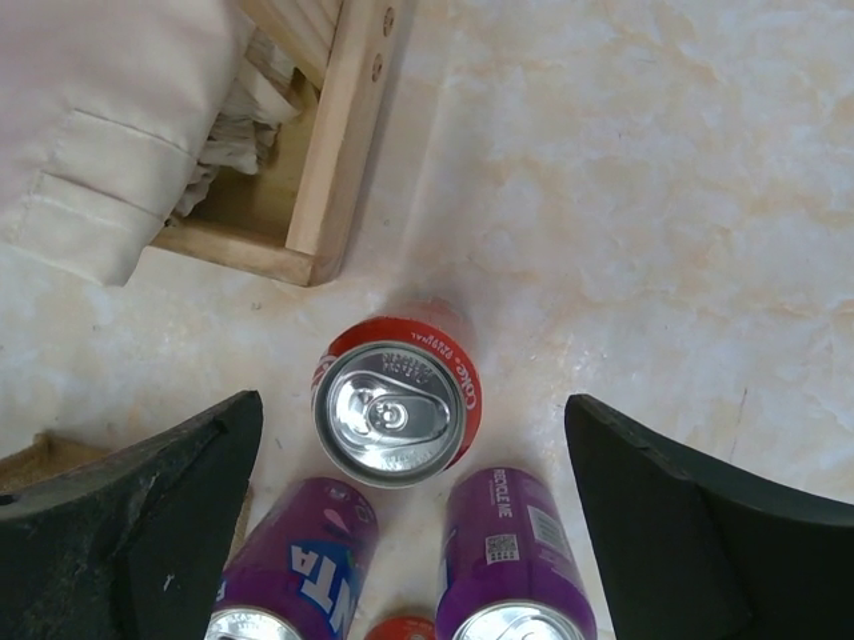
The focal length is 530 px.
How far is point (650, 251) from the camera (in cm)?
27.7
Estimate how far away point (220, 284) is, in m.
0.298
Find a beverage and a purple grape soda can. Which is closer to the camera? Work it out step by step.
Beverage: pixel (395, 386), depth: about 18.0 cm
Purple grape soda can: pixel (509, 576), depth: about 20.0 cm
Compare the depths: 18.0 < 20.0
Answer: beverage
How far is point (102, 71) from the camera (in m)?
0.205
